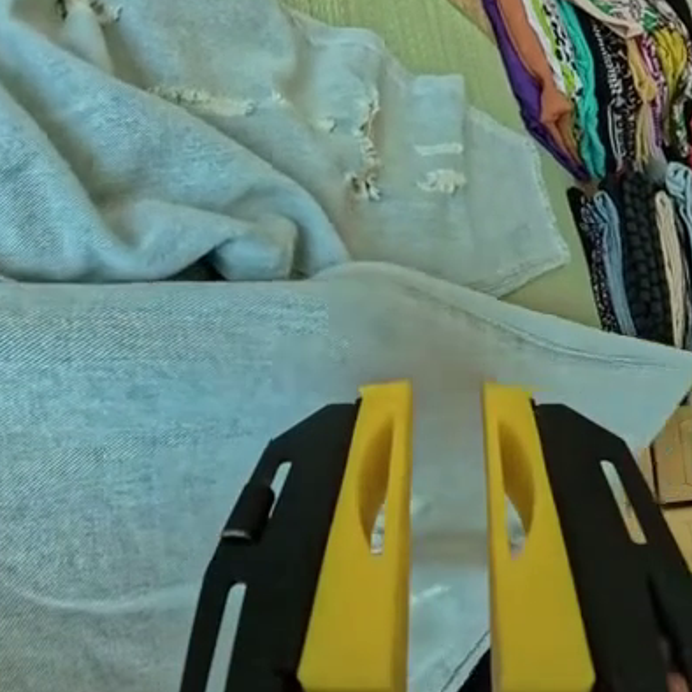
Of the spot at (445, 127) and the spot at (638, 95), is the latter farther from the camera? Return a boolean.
true
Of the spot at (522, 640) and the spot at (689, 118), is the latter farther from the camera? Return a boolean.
true
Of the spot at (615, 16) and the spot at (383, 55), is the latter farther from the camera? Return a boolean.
false
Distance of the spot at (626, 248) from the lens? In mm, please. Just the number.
984
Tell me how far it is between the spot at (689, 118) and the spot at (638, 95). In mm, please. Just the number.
197
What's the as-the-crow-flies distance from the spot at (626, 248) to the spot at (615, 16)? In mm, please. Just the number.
516
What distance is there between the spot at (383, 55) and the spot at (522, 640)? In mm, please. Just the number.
629
